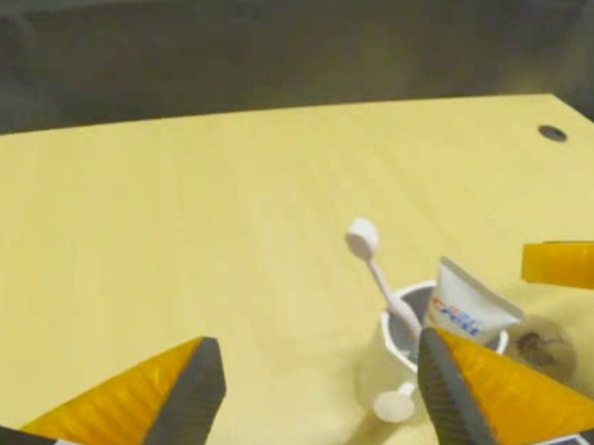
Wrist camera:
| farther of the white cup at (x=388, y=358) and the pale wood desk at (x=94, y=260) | the pale wood desk |
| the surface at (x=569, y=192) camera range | 21.9 inches |
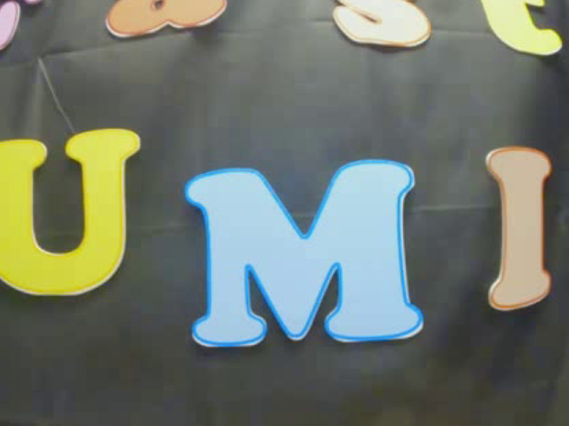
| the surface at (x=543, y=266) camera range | 30.1 inches |
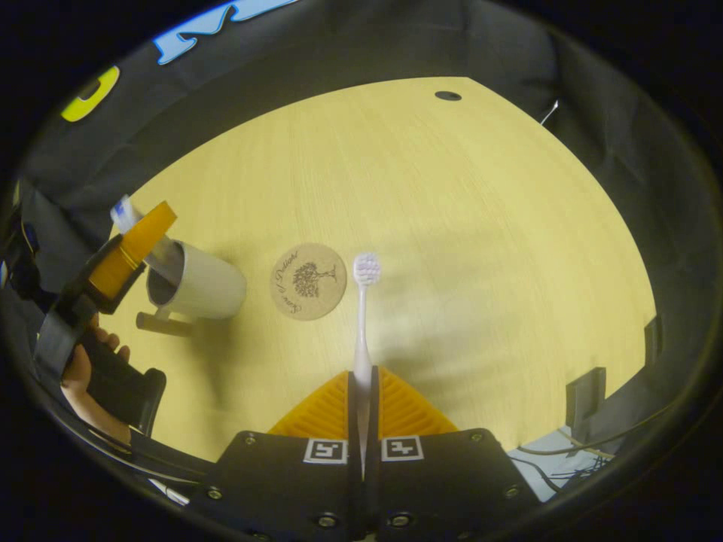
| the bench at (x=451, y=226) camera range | 10.0 inches |
